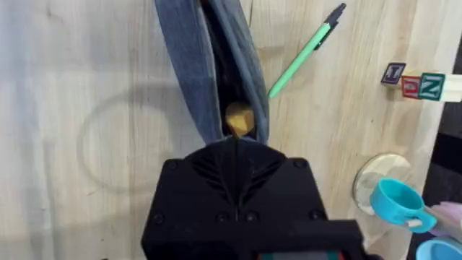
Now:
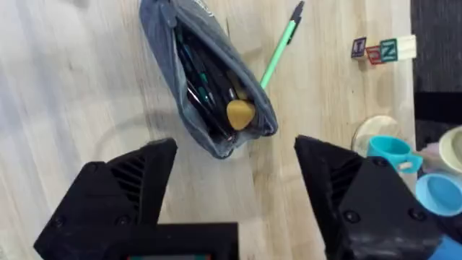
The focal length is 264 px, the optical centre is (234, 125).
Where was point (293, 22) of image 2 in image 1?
[328, 25]
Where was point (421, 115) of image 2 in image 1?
hidden
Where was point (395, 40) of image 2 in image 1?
[443, 76]
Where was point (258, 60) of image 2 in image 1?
[276, 59]
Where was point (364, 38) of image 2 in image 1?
[403, 64]
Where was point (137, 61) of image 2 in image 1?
[133, 25]
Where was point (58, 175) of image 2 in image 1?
[9, 139]
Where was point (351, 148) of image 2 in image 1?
[353, 183]
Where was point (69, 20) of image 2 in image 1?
out of view
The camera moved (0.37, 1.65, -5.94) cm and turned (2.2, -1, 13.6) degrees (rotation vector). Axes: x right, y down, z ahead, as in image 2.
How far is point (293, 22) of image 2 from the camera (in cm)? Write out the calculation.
Match in image 1: (328, 25)
Lens distortion: small
Without the rotation = (328, 25) rotated by (-2.2, 1, -13.6) degrees = (307, 16)
Parallax in x = 307 − 293 = 14 px
Pixels from centre = 307 − 234 = 73 px
Depth = (focal length × move right − pixels from centre × move ahead) / parallax = (264 × 0.37 − 73 × (-5.94)) / 14 = (97.68 − (-433.62)) / 14 = 531.3 / 14 = 37.9 cm
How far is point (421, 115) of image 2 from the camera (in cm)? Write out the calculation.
Match in image 1: hidden, so can't triangulate
Estimated depth ≈ 135.8 cm
